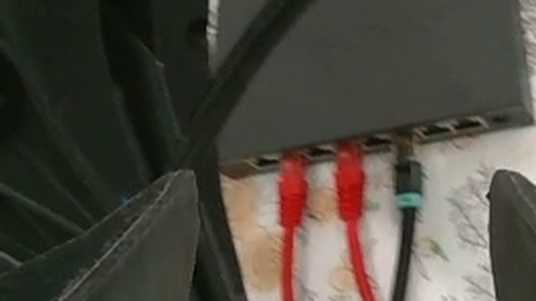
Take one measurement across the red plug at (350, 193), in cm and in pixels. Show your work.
Actual span ≈ 3.6 cm
Edges: (350, 144), (350, 221)
Apparent span = 221 − 144 = 77 px
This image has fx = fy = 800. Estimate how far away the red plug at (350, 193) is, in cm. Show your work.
Depth = focal length × actual span ÷ apparent span = 800 × 3.6 ÷ 77 = 37.4 cm
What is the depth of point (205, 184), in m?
0.18
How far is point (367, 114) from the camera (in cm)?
36.5
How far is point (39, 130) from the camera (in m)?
0.18
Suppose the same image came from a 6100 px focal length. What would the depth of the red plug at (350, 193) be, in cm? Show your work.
Depth = focal length × actual span ÷ apparent span = 6100 × 3.6 ÷ 77 = 285.2 cm
